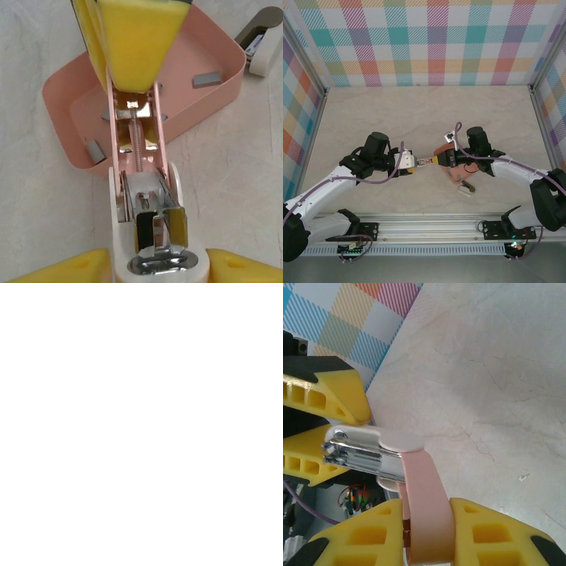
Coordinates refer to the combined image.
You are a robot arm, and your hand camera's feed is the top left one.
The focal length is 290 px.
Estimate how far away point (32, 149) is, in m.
0.33
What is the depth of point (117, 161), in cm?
11.3
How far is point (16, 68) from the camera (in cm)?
40.1
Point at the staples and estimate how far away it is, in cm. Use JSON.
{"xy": [206, 79], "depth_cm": 29.3}
